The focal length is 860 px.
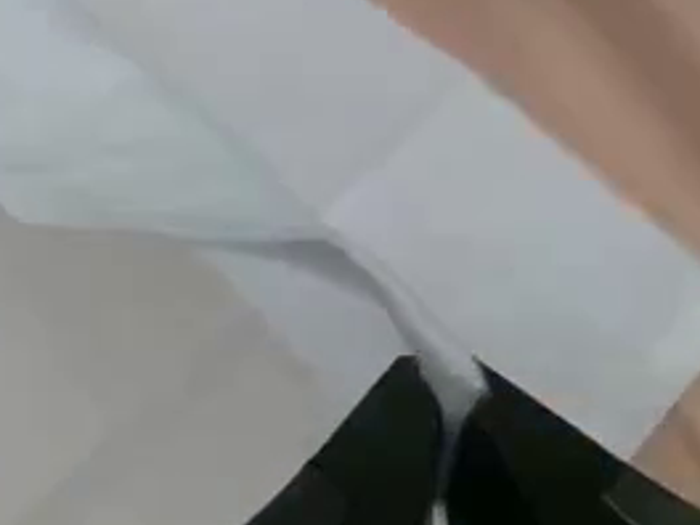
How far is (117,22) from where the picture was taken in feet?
1.01

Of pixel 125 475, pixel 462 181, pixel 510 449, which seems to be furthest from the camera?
pixel 462 181

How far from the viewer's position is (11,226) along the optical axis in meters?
0.28

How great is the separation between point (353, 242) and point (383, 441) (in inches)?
7.79

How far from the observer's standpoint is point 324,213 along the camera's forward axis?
280mm

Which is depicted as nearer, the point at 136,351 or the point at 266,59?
the point at 136,351

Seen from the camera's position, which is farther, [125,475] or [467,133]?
[467,133]

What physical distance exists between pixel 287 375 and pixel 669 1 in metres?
0.19

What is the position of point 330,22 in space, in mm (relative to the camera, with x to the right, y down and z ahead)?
(-7, -86, 307)

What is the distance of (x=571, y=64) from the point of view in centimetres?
29.9

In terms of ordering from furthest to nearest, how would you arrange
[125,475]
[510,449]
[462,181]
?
[462,181], [125,475], [510,449]

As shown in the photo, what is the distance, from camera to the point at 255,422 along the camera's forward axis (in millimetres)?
257

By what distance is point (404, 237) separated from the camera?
27.7 cm

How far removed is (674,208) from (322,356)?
124mm

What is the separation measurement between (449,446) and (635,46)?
24.8cm

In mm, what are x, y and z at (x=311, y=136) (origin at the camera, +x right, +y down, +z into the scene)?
(-13, -43, 291)

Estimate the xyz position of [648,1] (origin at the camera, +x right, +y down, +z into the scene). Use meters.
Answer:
(0.108, -0.095, 0.308)

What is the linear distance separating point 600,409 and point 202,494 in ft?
0.39

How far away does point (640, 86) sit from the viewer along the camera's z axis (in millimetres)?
296

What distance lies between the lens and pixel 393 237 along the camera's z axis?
0.28m

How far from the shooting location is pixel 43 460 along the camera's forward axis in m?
0.25

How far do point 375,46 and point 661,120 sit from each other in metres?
0.10
